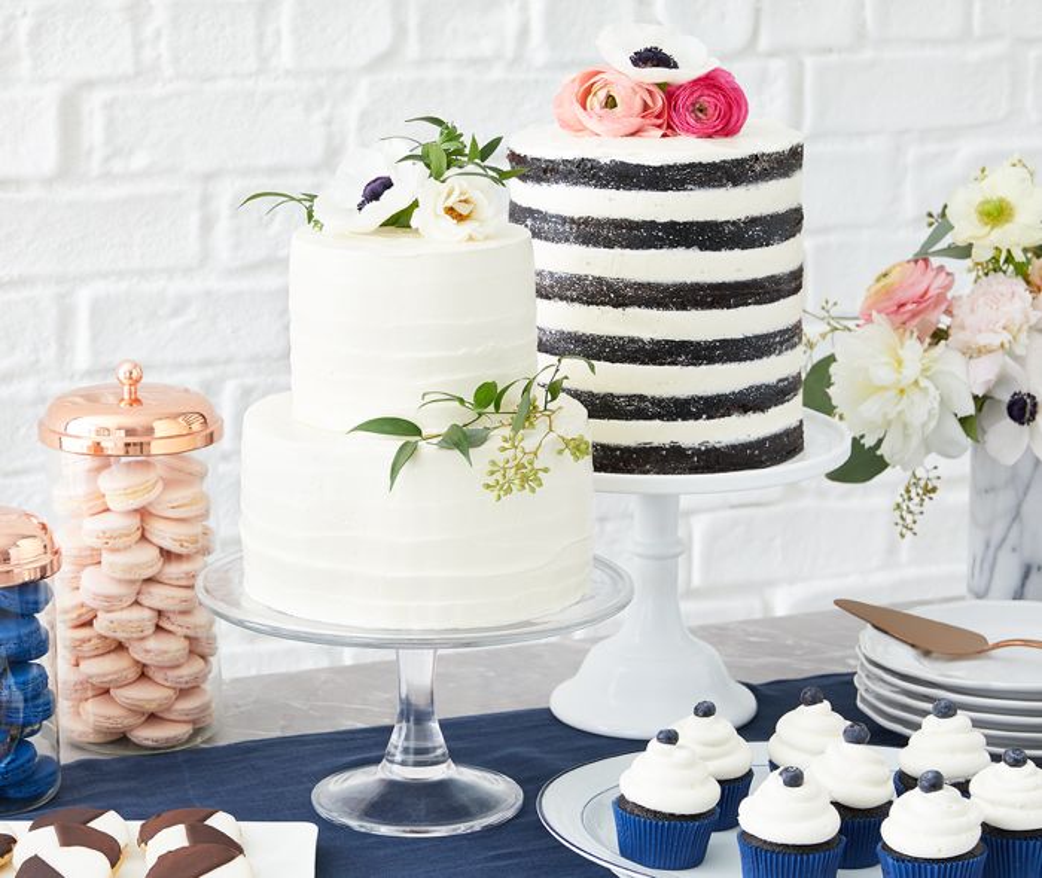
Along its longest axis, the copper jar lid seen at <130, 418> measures 0.1 metres.
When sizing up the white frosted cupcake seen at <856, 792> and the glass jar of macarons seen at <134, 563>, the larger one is the glass jar of macarons.
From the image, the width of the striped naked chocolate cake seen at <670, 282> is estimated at 0.2 metres.
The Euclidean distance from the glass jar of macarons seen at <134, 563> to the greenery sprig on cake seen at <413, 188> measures 0.3 metres.
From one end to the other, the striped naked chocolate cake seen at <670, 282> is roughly 0.3 metres.
